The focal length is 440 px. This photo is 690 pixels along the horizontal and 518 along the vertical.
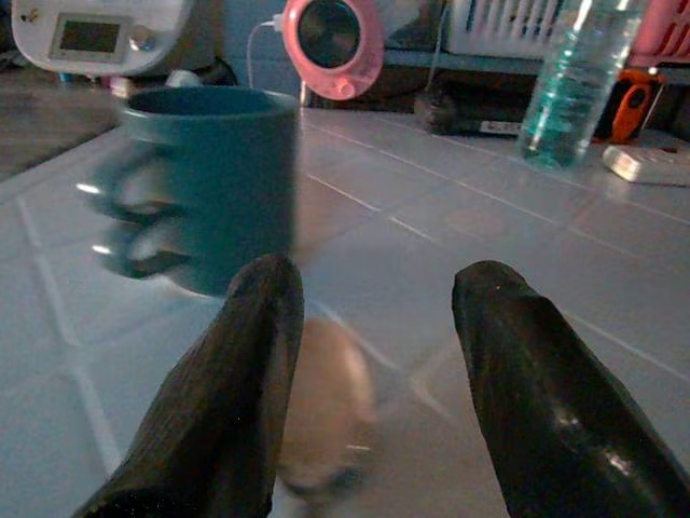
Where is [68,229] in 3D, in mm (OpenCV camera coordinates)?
(-163, -14, 254)

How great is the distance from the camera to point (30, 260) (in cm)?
22.3

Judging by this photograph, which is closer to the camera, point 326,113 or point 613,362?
point 613,362

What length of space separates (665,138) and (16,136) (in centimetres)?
72.8

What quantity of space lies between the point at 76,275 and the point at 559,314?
219 millimetres

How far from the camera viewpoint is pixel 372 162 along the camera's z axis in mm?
404

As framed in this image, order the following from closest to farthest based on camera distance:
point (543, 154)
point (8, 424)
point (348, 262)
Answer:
point (8, 424) < point (348, 262) < point (543, 154)

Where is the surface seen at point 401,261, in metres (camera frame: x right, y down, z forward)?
(0.032, 0.005, 0.248)

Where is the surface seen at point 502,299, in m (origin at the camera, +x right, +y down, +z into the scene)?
(0.029, 0.009, 0.080)

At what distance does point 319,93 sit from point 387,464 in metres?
0.510

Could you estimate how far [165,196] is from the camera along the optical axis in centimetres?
18.2

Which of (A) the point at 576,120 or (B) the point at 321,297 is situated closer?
(B) the point at 321,297

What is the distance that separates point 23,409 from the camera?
142mm

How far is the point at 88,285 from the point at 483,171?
331 mm

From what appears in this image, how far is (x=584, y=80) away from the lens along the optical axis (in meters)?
0.401

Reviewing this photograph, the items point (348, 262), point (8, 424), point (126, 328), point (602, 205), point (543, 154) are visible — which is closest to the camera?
point (8, 424)

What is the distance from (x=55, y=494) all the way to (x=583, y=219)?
1.113 feet

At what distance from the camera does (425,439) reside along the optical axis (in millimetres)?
136

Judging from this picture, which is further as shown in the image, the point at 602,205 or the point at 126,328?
the point at 602,205

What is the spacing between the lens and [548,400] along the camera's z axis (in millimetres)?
60

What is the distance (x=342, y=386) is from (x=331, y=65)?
1.560 ft

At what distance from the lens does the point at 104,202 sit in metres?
0.161

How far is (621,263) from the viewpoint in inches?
10.38
